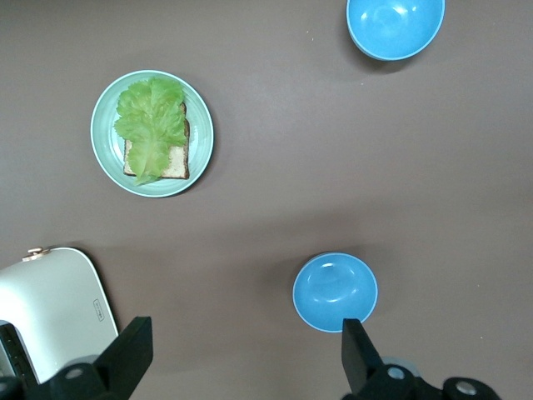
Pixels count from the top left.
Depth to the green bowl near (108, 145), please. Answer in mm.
524 mm.

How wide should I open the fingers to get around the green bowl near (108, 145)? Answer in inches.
8 in.

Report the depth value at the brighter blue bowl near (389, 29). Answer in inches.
19 in.

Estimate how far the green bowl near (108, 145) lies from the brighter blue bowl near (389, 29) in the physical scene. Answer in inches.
19 in.

